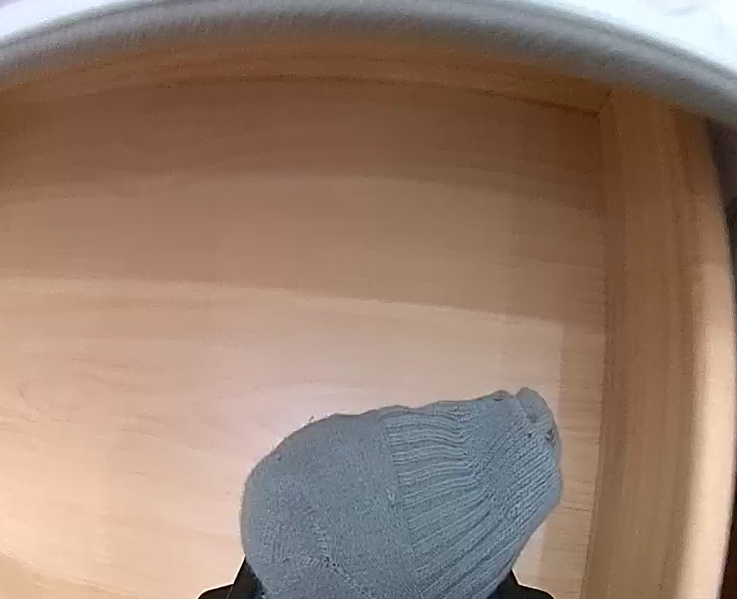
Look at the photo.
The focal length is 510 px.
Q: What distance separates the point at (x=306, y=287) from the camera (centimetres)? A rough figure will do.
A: 18 cm
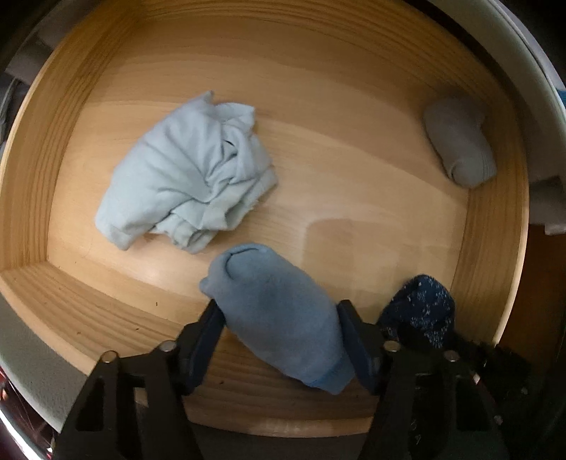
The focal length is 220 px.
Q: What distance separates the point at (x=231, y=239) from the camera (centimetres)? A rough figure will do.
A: 14 cm
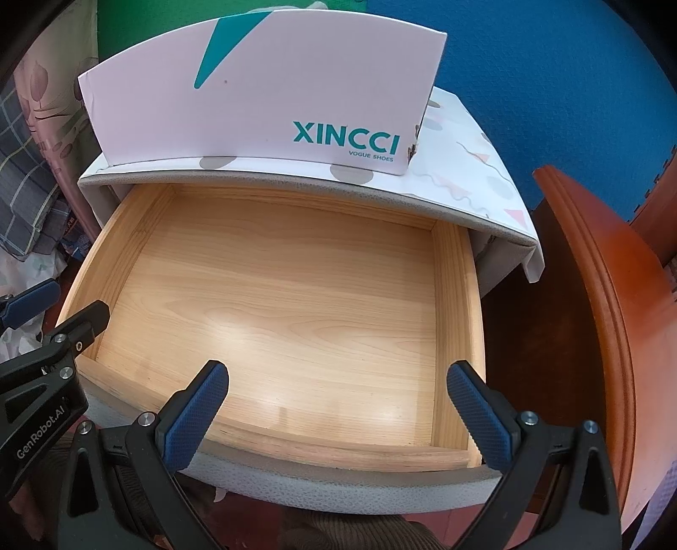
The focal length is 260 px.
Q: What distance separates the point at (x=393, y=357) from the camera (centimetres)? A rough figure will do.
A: 24 cm
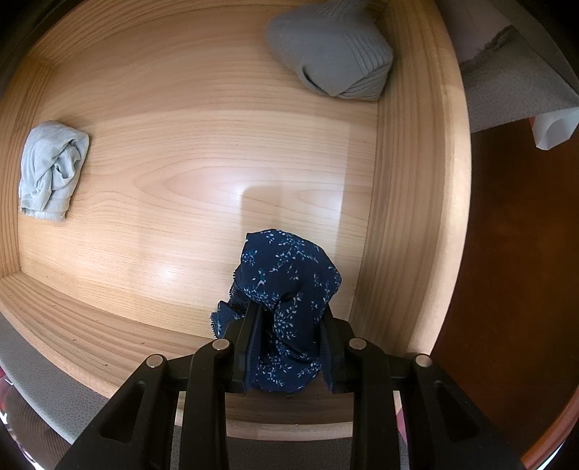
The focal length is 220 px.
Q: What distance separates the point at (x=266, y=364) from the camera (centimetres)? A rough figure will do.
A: 10 cm
